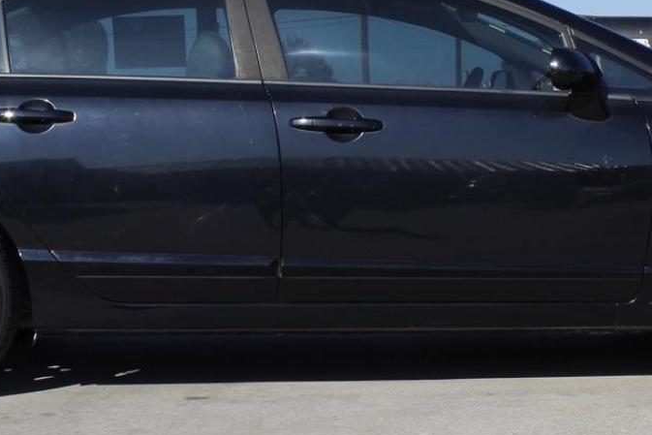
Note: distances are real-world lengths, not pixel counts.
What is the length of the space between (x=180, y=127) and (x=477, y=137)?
1.04 meters

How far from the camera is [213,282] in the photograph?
5119mm

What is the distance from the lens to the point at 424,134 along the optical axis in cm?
510

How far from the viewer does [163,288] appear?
5117 mm

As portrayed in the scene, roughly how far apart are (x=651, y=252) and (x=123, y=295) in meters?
1.87

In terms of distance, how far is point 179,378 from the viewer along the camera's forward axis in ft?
18.6

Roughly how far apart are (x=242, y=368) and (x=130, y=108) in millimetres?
1303

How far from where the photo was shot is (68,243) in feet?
16.7

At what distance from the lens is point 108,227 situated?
508 centimetres

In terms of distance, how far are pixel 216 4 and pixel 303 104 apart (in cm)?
51

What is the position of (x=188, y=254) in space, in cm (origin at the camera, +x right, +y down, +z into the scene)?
(-48, 13, 509)

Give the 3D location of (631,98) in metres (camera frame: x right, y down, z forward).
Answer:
(1.10, -0.43, 5.25)

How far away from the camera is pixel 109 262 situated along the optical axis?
5082 mm

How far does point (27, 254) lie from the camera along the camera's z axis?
508 centimetres

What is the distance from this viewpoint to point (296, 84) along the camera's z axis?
5140 millimetres

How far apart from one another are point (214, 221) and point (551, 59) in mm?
1302

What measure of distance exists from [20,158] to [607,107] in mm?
2074

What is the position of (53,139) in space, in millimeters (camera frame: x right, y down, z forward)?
(-938, -268, 5039)
